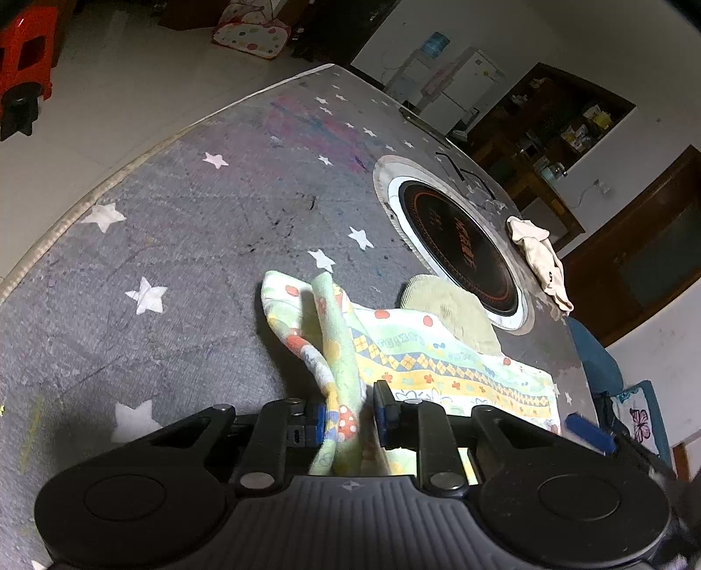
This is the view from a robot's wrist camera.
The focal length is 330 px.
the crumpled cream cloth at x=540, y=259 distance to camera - 56 cm
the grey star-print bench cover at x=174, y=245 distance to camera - 17 cm
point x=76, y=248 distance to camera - 13 cm
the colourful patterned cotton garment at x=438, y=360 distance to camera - 20 cm
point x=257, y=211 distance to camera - 22 cm
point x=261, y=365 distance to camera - 16 cm
